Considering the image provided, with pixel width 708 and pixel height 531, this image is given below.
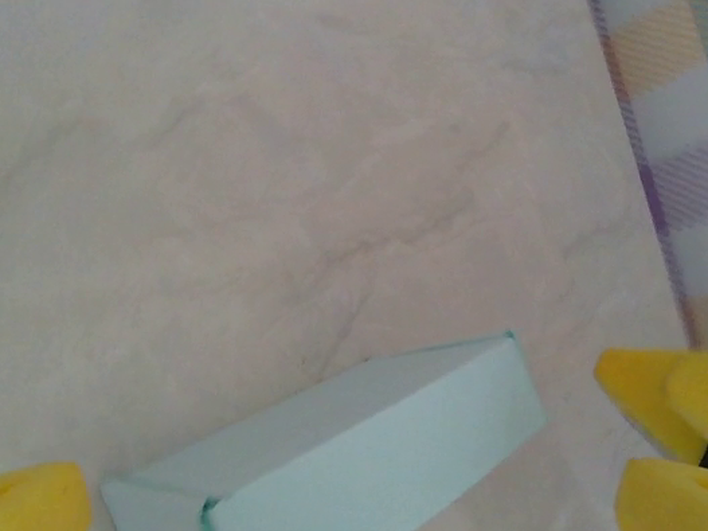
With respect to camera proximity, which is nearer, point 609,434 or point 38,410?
point 38,410

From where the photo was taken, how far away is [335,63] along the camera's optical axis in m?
0.349

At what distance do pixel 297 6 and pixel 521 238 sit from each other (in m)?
0.241

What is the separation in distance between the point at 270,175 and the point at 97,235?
0.328 ft

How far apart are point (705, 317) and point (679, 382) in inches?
22.18

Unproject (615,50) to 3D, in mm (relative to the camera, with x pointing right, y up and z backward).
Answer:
(331, 271, -677)

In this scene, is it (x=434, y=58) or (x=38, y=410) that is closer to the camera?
(x=38, y=410)

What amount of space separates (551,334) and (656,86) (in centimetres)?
40.9

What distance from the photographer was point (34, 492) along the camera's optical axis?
0.077 meters

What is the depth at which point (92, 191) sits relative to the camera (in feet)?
0.769

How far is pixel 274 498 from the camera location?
14.4 centimetres

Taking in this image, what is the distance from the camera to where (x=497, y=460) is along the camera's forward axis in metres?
0.198

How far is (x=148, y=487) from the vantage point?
172 mm

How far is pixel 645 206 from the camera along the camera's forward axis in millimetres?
597

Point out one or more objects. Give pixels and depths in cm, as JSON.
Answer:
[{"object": "paper box", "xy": [341, 483], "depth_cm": 15.7}]

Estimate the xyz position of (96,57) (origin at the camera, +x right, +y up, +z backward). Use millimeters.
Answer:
(-122, 99, -251)

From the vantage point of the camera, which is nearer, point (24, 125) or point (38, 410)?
point (38, 410)

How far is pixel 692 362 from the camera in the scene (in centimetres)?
16.5
